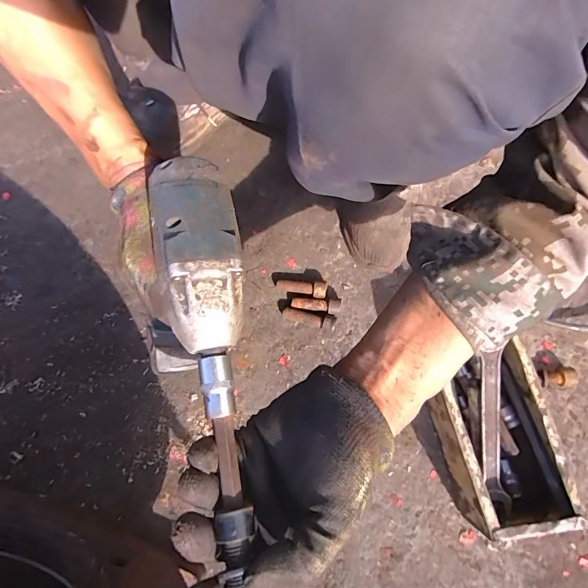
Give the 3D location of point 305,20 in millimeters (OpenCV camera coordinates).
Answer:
(4, -98, 138)

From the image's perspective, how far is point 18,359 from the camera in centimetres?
50.4

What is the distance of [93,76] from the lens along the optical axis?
29.9 centimetres

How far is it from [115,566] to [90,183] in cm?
48.2

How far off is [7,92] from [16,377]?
44.5 cm

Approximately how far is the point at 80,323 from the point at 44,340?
49 mm

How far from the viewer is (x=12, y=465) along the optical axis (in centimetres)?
47.1

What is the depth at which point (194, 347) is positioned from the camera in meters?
0.247

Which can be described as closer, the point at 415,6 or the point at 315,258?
the point at 415,6

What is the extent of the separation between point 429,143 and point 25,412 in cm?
55.7

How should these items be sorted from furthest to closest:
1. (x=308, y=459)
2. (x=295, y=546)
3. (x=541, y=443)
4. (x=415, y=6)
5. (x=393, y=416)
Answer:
1. (x=541, y=443)
2. (x=393, y=416)
3. (x=308, y=459)
4. (x=295, y=546)
5. (x=415, y=6)

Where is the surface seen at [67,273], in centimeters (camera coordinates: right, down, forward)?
(-31.4, -2.8, 53.4)

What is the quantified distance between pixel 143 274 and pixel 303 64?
197 millimetres

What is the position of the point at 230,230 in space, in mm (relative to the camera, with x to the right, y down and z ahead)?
(-43, -43, 264)

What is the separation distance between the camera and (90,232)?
54.5cm

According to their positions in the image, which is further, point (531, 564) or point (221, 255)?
point (531, 564)

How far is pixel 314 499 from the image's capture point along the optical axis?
22.1cm

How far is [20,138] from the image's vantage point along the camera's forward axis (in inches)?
22.89

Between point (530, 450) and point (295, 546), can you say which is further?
point (530, 450)

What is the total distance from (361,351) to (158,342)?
0.698ft

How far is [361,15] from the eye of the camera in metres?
0.129

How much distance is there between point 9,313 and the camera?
523 mm

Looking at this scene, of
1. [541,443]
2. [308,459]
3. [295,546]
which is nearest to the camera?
[295,546]
